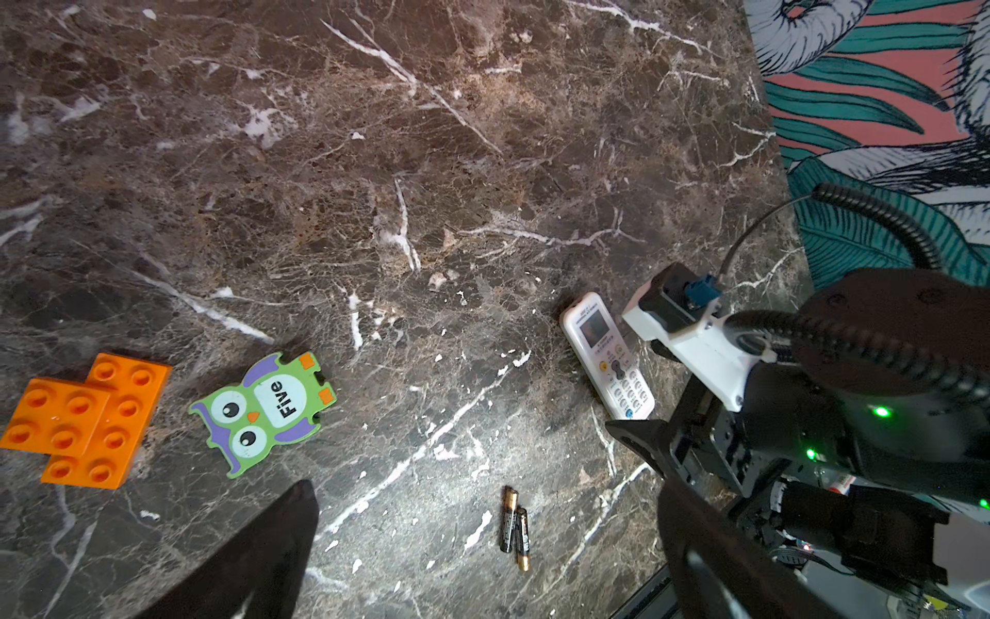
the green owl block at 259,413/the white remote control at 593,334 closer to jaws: the green owl block
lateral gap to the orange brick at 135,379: left: 195 mm
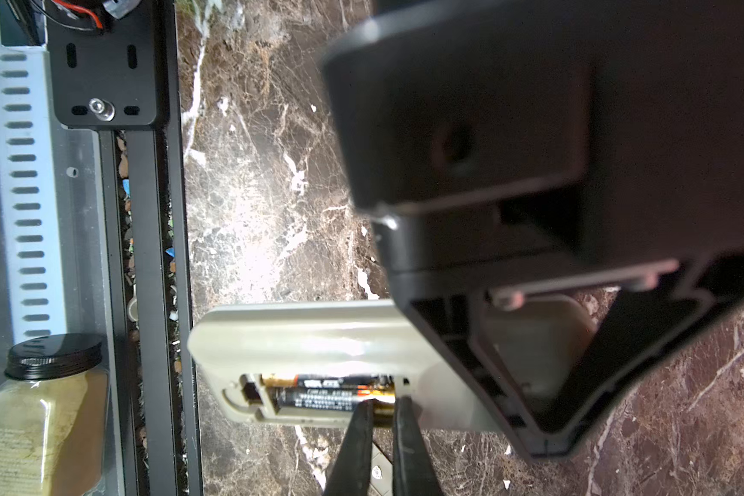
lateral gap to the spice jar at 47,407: left: 206 mm
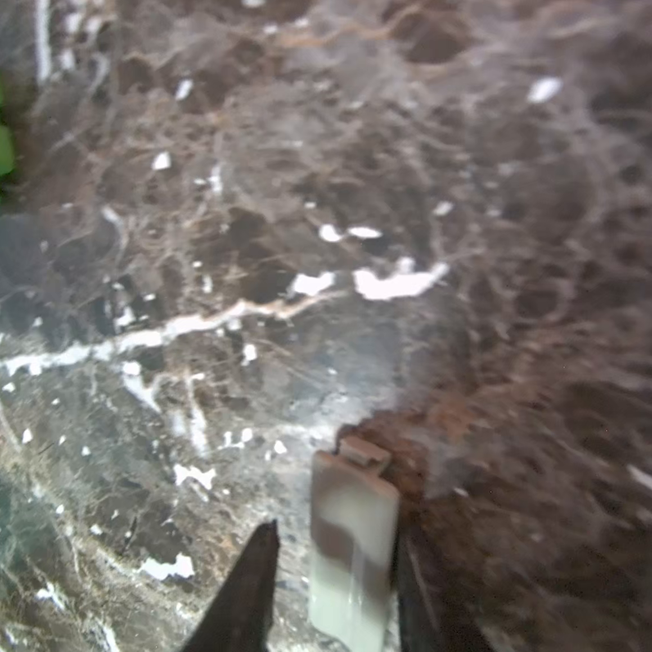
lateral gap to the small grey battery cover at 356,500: right: 6 mm
